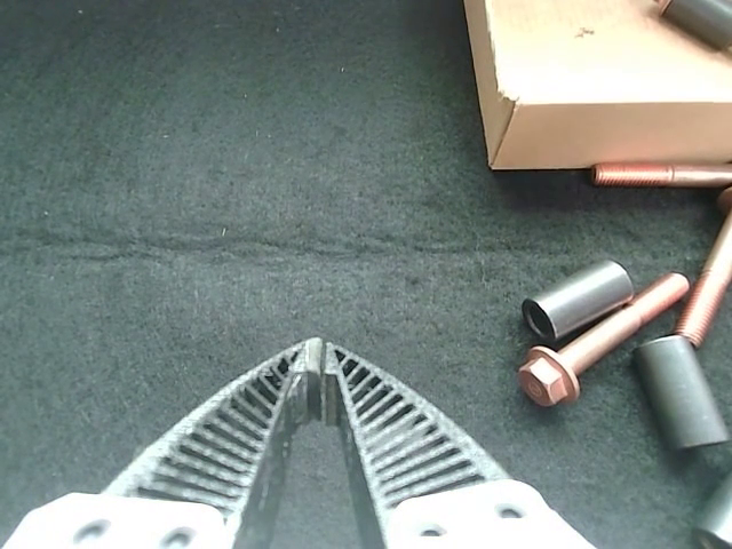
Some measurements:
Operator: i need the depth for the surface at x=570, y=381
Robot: 15 cm.
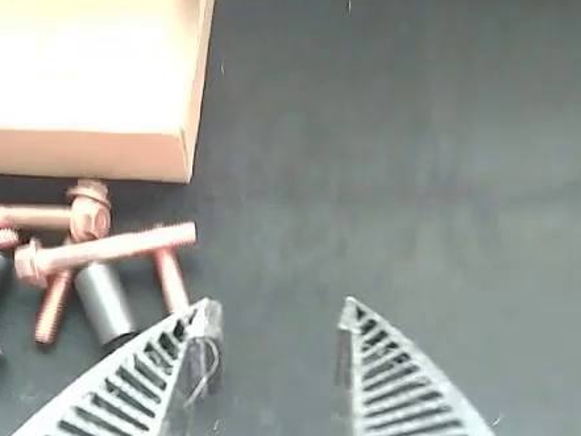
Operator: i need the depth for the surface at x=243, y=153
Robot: 30 cm.
